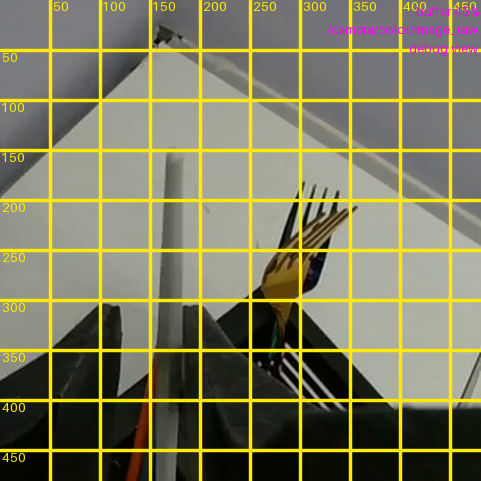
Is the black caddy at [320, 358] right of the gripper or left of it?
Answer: right
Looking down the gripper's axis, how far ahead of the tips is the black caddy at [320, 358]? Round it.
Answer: around 2 inches
